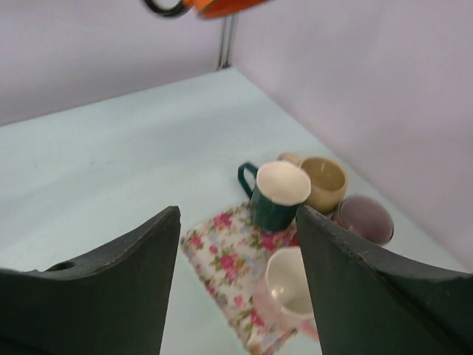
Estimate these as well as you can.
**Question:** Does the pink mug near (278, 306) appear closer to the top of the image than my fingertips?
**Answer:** No.

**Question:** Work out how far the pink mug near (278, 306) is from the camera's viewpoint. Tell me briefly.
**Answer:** 31.9cm or so.

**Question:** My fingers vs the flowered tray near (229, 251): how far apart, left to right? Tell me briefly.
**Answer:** Should be 1.5cm to the left.

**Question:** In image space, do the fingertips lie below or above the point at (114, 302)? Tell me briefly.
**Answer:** In the shot, the fingertips are above the point at (114, 302).

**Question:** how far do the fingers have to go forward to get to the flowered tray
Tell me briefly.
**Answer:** Approximately 12.3cm.

